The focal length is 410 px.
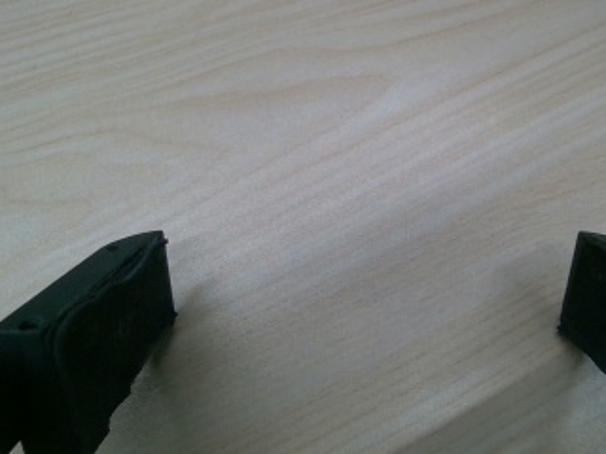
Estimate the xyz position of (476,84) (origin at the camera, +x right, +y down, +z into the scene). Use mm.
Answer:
(57, -47, 132)

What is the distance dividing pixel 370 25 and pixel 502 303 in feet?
0.34

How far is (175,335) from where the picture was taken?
104 mm

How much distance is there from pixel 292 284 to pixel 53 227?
0.226 ft

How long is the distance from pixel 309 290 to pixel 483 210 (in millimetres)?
54

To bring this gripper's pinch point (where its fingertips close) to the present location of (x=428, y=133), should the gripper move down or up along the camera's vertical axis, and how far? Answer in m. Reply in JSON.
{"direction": "up", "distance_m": 0.036}

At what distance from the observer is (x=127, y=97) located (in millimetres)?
137

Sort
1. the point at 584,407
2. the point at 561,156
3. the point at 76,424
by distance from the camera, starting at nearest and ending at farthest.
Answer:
1. the point at 76,424
2. the point at 584,407
3. the point at 561,156

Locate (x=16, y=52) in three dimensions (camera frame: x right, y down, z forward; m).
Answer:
(-0.099, -0.061, 0.148)

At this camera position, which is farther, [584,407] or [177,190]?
[177,190]

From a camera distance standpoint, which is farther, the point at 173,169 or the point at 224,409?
the point at 173,169

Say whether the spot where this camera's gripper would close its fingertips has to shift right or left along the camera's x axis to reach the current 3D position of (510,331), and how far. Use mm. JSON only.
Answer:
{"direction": "right", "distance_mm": 34}

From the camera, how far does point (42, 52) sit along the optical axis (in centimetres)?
14.8

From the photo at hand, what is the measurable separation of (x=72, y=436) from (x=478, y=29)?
161mm

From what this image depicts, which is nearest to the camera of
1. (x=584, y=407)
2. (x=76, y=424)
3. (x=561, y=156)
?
(x=76, y=424)

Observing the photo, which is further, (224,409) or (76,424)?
(224,409)

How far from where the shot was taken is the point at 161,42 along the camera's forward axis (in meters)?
0.15

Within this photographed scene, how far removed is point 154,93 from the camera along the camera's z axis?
137 mm

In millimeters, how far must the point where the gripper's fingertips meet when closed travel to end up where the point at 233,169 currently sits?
46

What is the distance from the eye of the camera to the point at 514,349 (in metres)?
0.10

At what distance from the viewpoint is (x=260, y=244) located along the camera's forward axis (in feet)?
0.37

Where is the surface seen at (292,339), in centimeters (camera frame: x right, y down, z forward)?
(-0.2, 2.8, 10.1)

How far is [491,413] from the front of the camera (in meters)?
0.09

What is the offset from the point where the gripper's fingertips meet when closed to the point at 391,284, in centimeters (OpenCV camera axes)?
(0.6, 0.7, -0.7)

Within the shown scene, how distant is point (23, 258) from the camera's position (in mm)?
115

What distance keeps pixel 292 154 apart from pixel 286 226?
0.93 inches

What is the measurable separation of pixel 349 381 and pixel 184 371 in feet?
0.13
